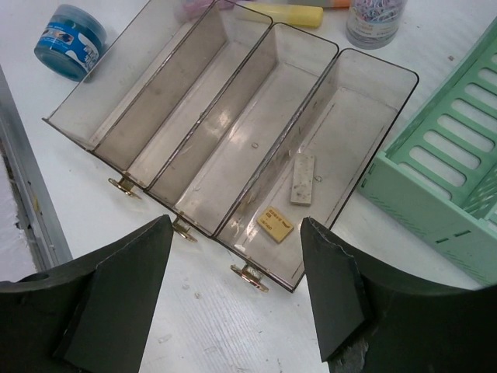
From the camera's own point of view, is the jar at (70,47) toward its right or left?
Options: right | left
left
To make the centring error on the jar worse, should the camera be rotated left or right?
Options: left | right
right
